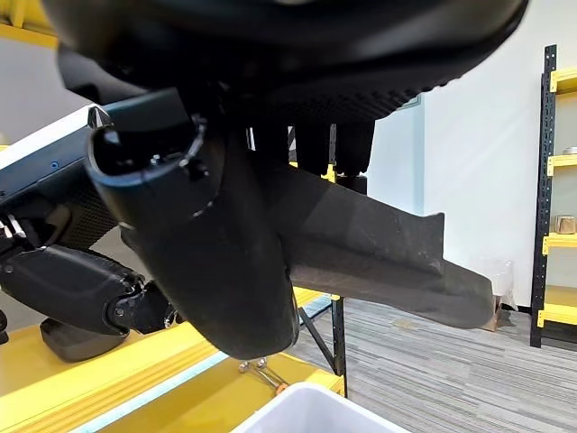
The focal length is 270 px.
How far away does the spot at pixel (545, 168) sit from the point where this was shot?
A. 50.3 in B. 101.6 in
A

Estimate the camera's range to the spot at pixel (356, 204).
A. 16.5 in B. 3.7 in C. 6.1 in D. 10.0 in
B

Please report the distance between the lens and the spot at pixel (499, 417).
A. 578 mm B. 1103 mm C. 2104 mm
B

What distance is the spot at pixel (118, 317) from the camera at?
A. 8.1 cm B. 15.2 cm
B

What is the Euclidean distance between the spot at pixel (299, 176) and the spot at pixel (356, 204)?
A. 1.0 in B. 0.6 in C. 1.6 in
A

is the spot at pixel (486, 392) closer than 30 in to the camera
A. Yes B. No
B

